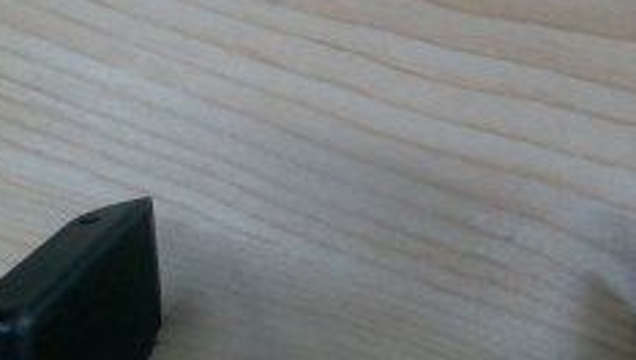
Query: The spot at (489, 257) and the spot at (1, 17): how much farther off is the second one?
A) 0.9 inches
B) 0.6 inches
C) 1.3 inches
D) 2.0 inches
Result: C
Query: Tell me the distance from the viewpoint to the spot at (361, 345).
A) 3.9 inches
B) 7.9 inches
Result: A
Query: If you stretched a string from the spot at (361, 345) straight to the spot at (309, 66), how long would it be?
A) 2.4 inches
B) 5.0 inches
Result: A
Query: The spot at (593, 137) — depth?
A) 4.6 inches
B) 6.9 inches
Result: A
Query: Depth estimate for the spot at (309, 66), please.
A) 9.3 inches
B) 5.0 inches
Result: B
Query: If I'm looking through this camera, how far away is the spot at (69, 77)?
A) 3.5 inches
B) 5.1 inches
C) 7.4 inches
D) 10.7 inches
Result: B
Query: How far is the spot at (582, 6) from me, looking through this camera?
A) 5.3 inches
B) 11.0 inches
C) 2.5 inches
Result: A
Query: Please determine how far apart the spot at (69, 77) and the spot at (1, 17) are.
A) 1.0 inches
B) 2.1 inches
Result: A
